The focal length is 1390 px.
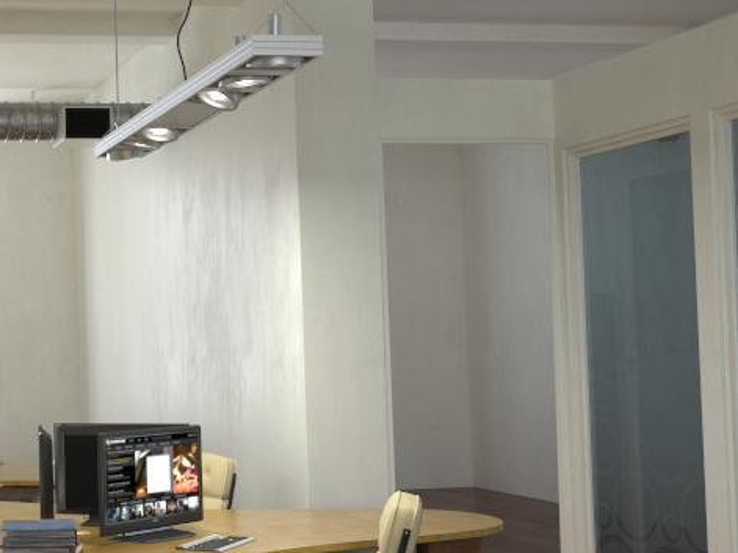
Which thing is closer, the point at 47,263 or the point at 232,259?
the point at 232,259

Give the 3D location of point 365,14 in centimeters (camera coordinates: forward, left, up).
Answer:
(927, 4, 169)

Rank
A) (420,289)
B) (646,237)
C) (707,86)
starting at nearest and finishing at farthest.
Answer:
1. (707,86)
2. (646,237)
3. (420,289)

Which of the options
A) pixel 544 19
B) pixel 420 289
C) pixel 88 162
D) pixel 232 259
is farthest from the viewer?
pixel 420 289

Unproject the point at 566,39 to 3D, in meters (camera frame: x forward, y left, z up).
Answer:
(12.95, -1.65, 2.06)

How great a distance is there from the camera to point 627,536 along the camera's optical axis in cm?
920

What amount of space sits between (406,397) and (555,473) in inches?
82.9

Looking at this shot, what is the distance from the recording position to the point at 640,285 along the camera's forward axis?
9.05 m

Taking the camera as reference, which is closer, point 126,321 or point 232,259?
point 232,259

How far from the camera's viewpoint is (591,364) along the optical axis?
9.53 meters

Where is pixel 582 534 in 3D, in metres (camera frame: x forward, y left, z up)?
(9.55, -1.32, -1.67)

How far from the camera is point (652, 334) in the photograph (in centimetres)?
895

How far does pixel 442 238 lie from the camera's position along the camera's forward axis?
17.1 m

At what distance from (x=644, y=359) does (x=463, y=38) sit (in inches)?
175

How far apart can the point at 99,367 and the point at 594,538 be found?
21.0 ft

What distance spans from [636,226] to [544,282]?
656cm

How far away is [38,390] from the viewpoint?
49.5 feet

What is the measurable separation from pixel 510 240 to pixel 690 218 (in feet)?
25.1

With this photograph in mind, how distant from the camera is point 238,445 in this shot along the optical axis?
33.3ft

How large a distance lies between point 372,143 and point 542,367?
6909 mm

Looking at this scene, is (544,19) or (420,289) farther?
(420,289)

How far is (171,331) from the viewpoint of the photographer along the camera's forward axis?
1177 centimetres

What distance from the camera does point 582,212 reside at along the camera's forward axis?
378 inches
